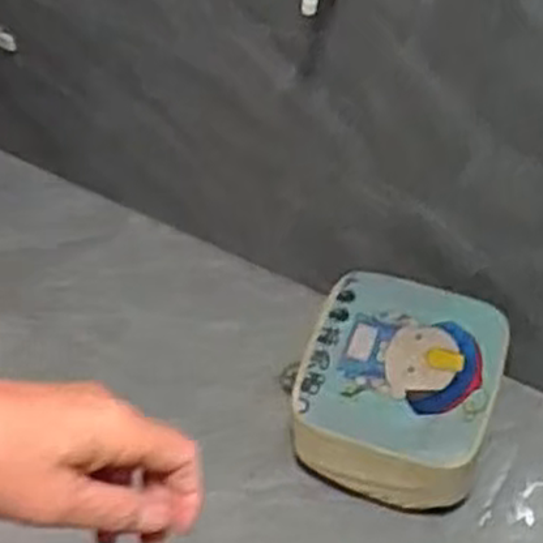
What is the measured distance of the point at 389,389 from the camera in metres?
1.320

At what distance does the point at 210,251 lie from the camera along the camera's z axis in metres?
1.712

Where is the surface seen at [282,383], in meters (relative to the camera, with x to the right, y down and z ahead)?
(0.019, 0.182, 1.561)

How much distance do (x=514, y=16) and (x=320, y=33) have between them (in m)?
0.265

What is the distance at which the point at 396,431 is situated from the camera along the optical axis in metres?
1.292

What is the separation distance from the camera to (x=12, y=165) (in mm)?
1773

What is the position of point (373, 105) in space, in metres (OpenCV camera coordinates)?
(0.142, -0.230, 1.310)

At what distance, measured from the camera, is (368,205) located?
1449 mm

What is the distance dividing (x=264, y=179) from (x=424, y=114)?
0.327m

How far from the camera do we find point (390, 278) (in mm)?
1428

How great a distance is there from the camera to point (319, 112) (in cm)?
136.0

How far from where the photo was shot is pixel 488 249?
54.82 inches

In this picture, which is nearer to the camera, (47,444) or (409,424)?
(47,444)

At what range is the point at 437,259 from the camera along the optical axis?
4.775ft

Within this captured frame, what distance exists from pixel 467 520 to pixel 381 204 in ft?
1.625

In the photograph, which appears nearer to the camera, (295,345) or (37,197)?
(295,345)

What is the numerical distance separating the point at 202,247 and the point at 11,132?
1.312 ft

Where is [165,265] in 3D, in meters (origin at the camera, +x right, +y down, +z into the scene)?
(-0.187, -0.010, 1.687)

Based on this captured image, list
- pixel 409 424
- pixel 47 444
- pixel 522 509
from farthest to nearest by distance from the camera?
1. pixel 522 509
2. pixel 409 424
3. pixel 47 444

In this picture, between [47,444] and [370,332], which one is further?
[370,332]

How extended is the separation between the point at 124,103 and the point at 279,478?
643 mm

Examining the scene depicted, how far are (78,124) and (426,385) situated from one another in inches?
29.64

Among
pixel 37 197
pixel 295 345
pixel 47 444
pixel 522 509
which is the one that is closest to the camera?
pixel 47 444
